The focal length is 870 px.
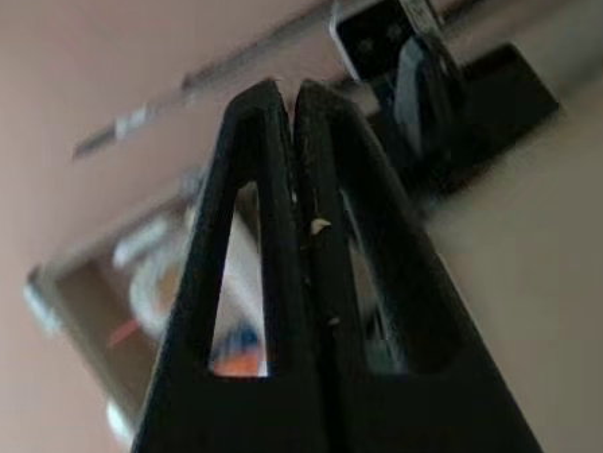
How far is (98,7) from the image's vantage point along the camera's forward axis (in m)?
1.480

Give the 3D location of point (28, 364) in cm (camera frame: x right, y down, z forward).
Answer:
(-52.3, 26.2, 164.3)

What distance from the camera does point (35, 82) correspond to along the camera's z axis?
1.524m

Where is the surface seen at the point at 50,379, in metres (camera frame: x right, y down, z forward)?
(-0.481, 0.289, 1.644)

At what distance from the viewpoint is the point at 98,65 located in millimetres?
1505

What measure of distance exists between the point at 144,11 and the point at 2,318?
64.6 centimetres

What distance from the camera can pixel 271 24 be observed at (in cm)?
146.0

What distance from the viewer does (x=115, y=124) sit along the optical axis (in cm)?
152.6

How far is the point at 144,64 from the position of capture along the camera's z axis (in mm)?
1498

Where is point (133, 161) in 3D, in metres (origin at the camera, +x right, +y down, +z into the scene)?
(-0.305, -0.118, 1.539)

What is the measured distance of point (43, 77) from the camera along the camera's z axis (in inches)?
59.83

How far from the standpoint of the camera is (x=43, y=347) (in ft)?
5.353

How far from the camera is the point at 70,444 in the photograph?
1.671 m
